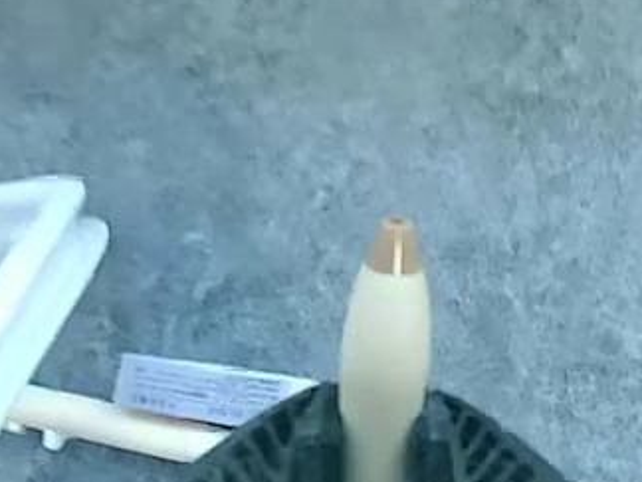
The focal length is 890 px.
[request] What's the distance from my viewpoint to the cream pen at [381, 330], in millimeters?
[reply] 116 millimeters, roughly.
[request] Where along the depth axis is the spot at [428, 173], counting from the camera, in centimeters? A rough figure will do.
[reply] The camera is 27 centimeters from the spot at [428, 173].
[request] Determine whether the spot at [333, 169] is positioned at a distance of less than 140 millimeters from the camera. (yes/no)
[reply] no
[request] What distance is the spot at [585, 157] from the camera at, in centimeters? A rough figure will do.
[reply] The depth is 25 centimeters.
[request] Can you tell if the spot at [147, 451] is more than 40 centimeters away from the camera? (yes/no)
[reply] no
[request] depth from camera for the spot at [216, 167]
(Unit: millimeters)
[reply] Around 277 millimeters.
